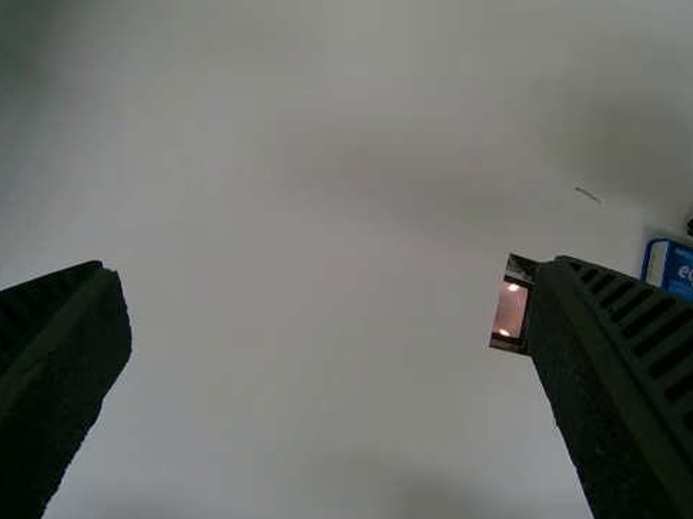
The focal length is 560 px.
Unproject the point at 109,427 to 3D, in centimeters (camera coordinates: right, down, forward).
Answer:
(-11.5, 8.1, 27.8)

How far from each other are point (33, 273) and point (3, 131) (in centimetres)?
6.9

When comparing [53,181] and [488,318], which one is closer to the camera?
[53,181]

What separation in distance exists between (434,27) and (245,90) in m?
0.127

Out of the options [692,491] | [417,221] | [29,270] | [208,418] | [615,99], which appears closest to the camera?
[692,491]

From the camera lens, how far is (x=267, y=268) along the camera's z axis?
0.994 feet

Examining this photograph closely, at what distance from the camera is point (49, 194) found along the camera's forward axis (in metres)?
0.273

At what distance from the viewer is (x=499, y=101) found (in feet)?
1.147

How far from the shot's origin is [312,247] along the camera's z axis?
1.019 feet

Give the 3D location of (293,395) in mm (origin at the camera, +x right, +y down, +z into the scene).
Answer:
(-28, 73, 305)

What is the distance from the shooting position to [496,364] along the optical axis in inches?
13.46

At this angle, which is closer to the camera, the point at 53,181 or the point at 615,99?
the point at 53,181

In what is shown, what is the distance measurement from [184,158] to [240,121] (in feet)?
0.118

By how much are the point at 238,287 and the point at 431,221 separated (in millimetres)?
119

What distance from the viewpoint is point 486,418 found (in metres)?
0.339

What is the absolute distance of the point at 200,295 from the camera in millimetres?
293

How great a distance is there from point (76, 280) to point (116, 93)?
21.1cm

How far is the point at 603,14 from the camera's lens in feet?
1.240

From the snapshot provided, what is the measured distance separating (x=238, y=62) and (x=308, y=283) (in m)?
0.127

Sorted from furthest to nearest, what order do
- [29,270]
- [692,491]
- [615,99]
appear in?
[615,99]
[29,270]
[692,491]

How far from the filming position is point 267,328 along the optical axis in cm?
30.2

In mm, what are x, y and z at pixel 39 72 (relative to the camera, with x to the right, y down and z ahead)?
(-152, -93, 273)

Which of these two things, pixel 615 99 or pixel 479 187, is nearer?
pixel 479 187
